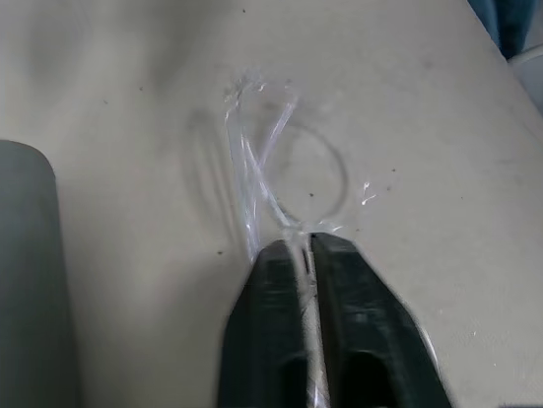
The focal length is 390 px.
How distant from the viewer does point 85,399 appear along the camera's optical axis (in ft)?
0.37

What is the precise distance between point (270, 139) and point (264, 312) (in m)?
0.09

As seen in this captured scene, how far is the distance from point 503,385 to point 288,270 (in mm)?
85

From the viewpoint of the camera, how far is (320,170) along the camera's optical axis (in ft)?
0.47

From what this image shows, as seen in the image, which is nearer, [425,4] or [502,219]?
[502,219]

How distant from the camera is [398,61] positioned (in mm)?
161

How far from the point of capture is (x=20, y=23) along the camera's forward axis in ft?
0.56

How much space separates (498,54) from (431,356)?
0.490ft

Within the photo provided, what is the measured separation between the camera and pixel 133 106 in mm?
154

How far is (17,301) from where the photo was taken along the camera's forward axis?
10.4 centimetres

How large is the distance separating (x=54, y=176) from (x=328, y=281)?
11.2cm

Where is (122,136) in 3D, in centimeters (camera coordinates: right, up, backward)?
(-5.8, 2.6, -14.9)

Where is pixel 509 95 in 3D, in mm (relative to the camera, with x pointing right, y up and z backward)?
(94, 43, -154)

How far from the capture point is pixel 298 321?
66 mm

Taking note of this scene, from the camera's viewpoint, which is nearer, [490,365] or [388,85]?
[490,365]

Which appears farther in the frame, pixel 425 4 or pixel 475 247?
pixel 425 4

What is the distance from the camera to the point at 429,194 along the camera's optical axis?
0.14 metres

